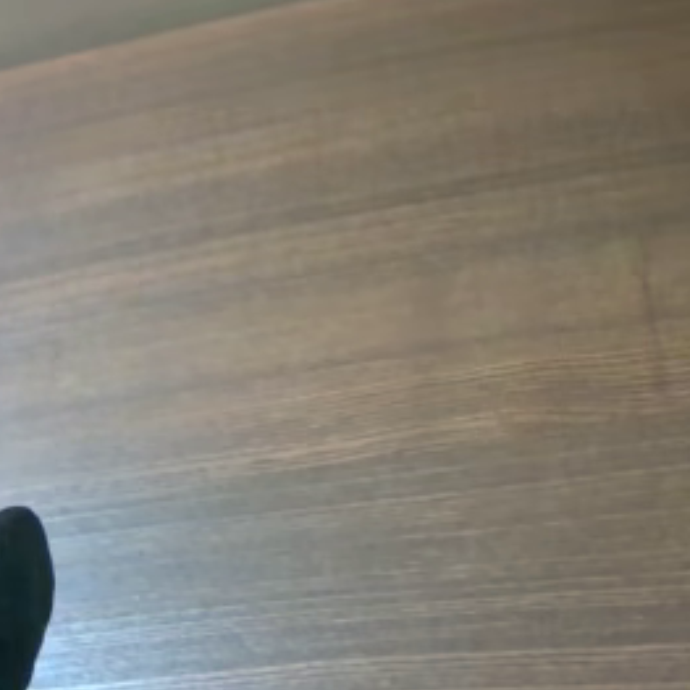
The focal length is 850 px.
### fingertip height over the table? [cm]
The drop is 25 centimeters.

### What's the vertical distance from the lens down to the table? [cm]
The camera is at 34 centimeters.

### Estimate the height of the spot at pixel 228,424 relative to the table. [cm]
Its height is 0 centimeters.

